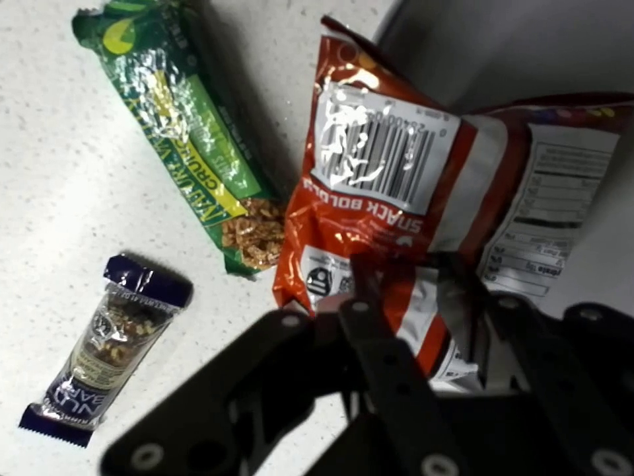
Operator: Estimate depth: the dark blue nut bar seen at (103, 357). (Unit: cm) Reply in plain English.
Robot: From the lens, the dark blue nut bar seen at (103, 357) is about 27.9 cm away.
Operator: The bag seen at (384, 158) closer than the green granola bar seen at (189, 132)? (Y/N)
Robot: Y
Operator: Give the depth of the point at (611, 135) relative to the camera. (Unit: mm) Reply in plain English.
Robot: The estimated depth of the point at (611, 135) from the camera is 156 mm.
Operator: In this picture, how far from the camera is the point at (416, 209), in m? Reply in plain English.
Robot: The distance from the camera to the point at (416, 209) is 0.153 m.
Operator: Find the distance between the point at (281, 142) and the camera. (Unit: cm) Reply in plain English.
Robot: The camera sees the point at (281, 142) at a depth of 21.7 cm.
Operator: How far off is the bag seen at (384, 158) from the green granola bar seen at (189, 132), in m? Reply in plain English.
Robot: The 3D distance between the green granola bar seen at (189, 132) and the bag seen at (384, 158) comes to 0.087 m.
